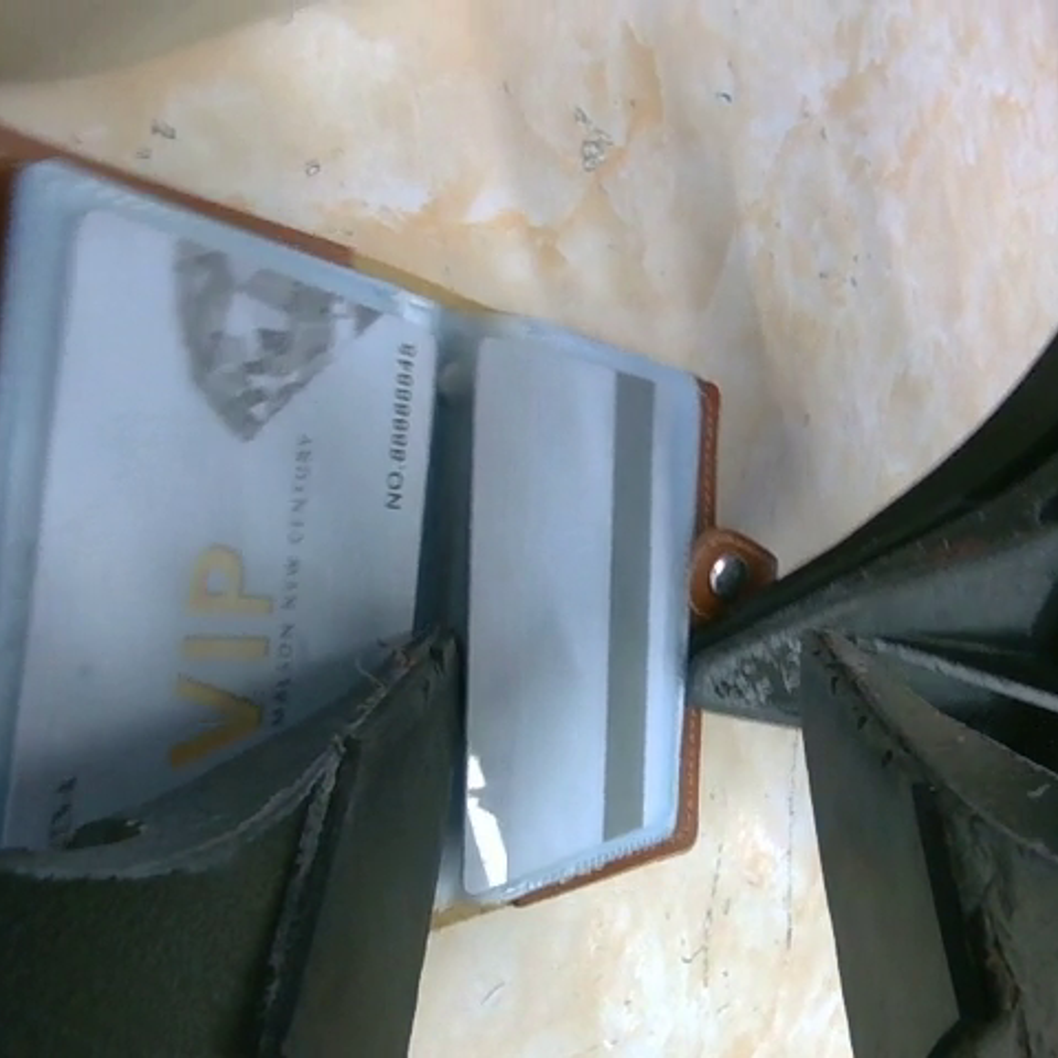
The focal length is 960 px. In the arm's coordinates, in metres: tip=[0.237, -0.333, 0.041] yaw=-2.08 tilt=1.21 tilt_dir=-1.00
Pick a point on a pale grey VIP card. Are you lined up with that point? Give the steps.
Pale grey VIP card: pixel (206, 450)
Spot straight below the gripper: (546, 650)
Error right in the picture ≈ -0.061 m
Error up in the picture ≈ 0.025 m
Picture right, in the arm's axes = (cos(yaw), sin(yaw)) = (cos(-2.08), sin(-2.08)) = (-0.487, -0.873)
Picture up, in the arm's axes = (-sin(yaw), cos(yaw)) = (0.873, -0.487)
Move = error right * picture right + error up * picture up = -0.061 * (-0.487, -0.873) + 0.025 * (0.873, -0.487) = (0.052, 0.041) m
New position = tip + move = (0.237, -0.333) + (0.052, 0.041) = (0.289, -0.292) m
Distance to move = sqrt(0.052^2 + 0.041^2) = 0.066 m
Lined up (within 0.02 m)? 0.066 >= 0.02, so no
